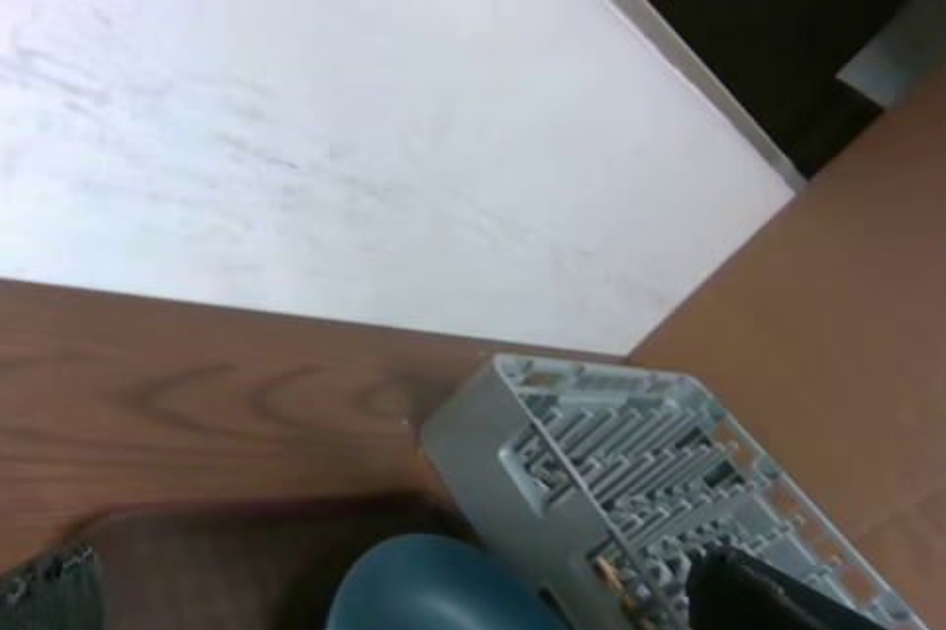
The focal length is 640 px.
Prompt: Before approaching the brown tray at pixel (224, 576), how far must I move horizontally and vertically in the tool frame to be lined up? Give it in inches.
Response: 3.8 in to the left and 7.9 in down

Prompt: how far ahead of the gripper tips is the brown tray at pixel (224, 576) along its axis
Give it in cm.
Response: Around 19.7 cm

